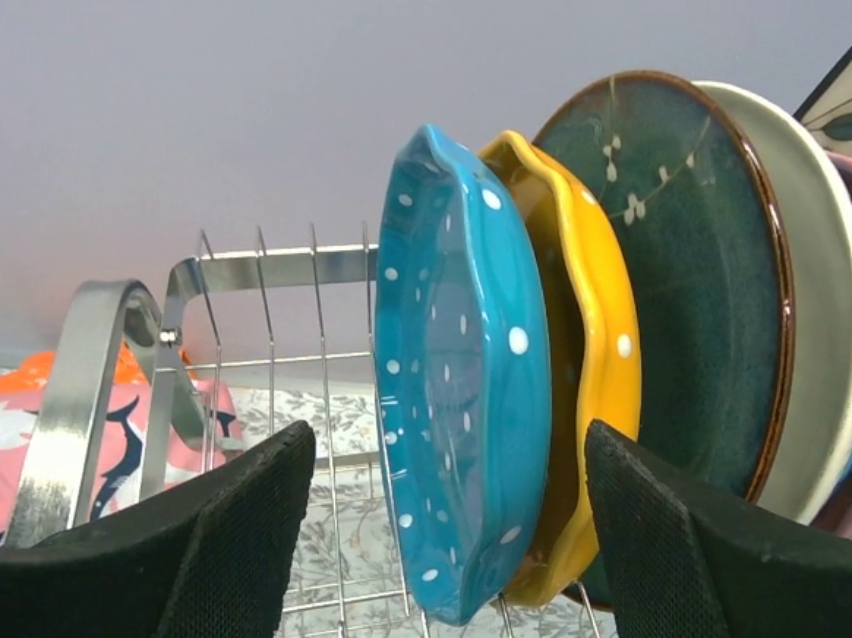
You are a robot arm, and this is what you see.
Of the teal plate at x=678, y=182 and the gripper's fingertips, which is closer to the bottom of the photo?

The gripper's fingertips

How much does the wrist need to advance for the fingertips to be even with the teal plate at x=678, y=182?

Approximately 9.7 cm

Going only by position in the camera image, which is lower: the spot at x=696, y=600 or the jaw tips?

The spot at x=696, y=600

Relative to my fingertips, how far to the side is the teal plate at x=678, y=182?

Right by 8.1 cm

